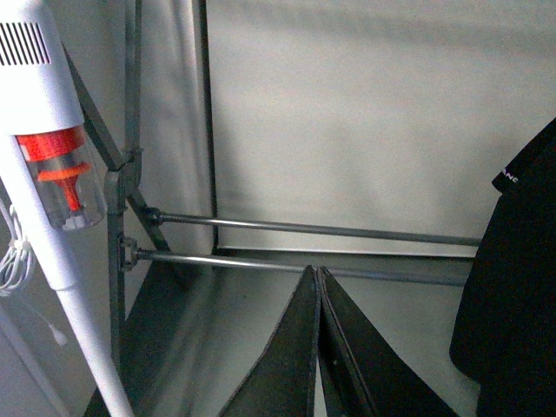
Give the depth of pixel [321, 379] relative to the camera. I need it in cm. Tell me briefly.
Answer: About 9 centimetres from the camera.
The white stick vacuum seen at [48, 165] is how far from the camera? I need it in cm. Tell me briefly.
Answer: Around 49 centimetres.
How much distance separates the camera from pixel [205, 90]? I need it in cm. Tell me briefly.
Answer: About 121 centimetres.
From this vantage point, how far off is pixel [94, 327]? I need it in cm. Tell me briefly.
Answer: 63 centimetres, roughly.
